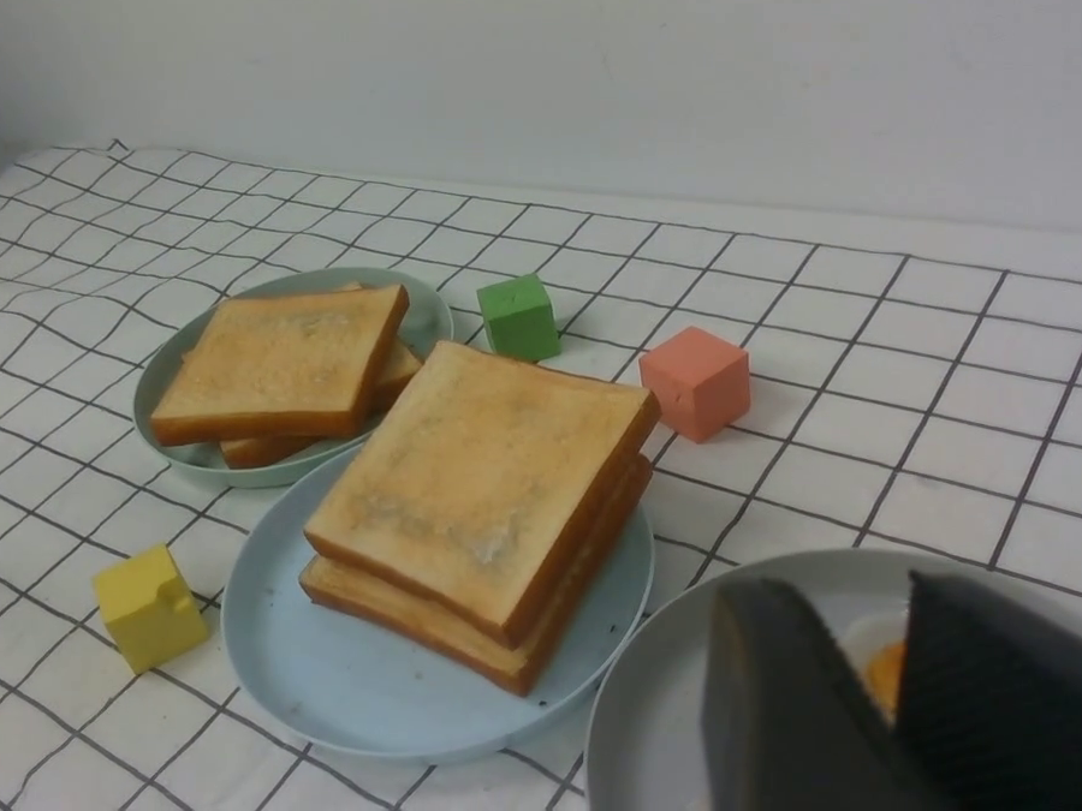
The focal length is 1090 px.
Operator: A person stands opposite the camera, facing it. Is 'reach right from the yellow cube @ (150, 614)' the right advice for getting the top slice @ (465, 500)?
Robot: No.
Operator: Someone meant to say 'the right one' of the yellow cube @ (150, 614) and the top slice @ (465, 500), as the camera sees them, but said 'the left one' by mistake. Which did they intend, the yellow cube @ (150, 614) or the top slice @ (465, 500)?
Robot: The top slice.
